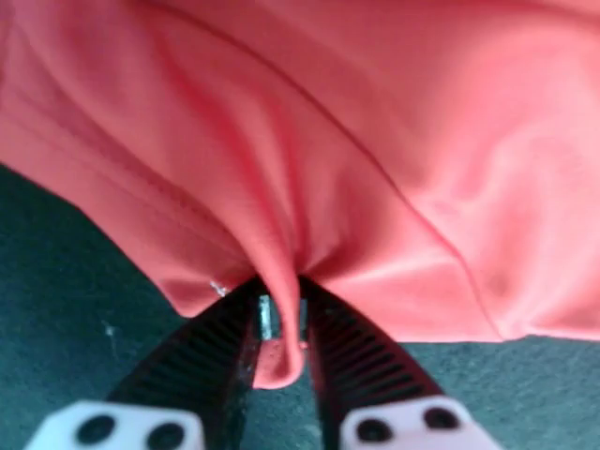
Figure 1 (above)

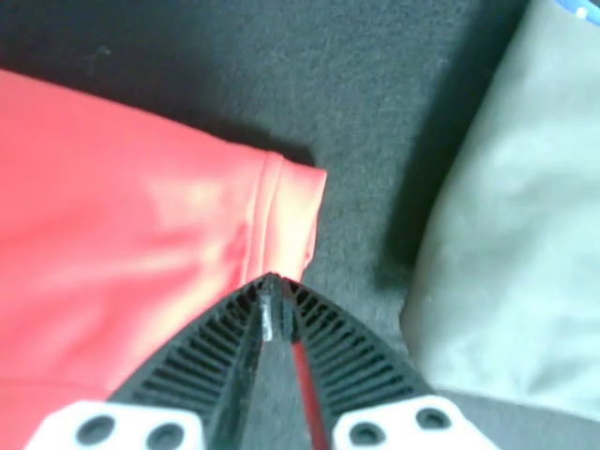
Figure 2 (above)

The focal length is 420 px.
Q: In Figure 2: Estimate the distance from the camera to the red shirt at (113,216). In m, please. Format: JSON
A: {"value_m": 0.183}
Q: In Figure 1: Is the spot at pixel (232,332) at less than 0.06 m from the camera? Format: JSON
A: {"value": false}
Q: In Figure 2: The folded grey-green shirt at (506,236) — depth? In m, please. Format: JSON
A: {"value_m": 0.169}
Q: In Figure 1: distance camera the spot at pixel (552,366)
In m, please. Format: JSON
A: {"value_m": 0.143}
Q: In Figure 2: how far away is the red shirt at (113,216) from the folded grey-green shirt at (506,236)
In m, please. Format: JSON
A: {"value_m": 0.162}
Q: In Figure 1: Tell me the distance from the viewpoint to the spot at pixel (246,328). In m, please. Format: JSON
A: {"value_m": 0.103}
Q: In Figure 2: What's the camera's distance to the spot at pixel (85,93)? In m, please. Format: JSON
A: {"value_m": 0.190}
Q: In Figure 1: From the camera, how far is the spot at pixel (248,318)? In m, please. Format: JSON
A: {"value_m": 0.107}
